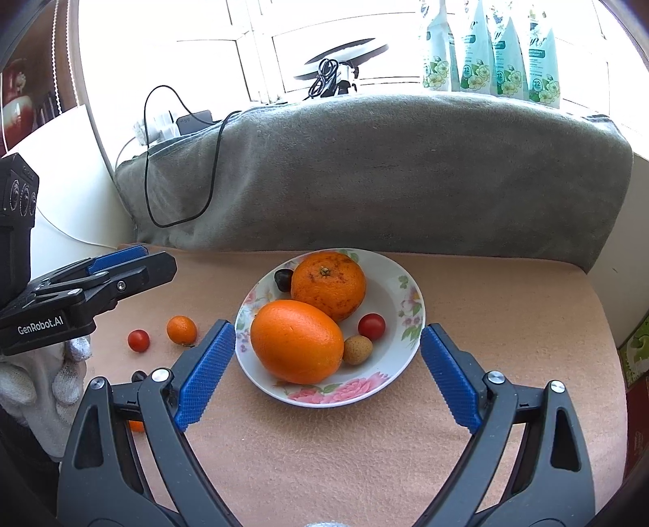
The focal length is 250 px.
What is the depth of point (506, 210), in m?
0.205
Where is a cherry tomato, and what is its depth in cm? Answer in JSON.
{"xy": [372, 324], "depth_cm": 21.0}
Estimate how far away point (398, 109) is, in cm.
18.3
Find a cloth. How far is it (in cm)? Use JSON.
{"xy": [370, 461], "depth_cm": 13.6}
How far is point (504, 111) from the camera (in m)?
0.148
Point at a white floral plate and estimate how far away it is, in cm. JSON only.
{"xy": [393, 295], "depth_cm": 23.6}
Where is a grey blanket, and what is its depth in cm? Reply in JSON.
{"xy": [454, 172], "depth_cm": 20.1}
